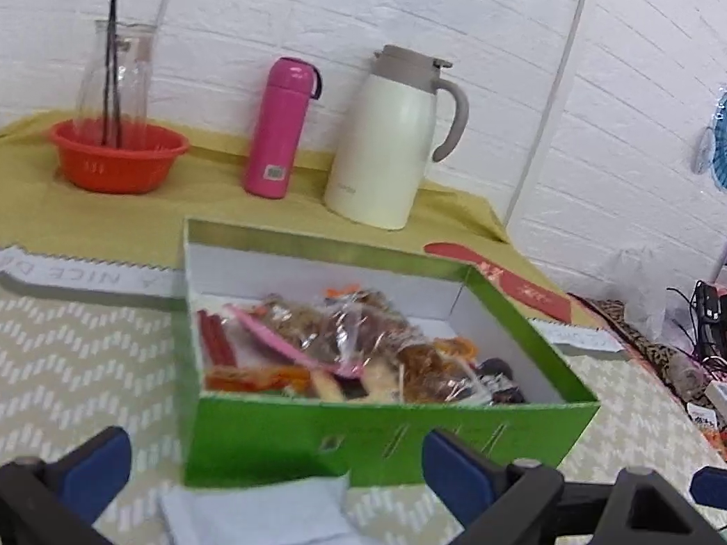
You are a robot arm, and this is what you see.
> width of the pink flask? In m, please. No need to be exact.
It measures about 0.06 m.
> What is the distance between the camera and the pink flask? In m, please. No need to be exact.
Looks like 0.64 m.
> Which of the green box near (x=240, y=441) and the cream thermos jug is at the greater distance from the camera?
I'd go with the cream thermos jug.
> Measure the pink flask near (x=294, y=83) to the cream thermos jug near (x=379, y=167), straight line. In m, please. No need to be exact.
0.16 m or so.
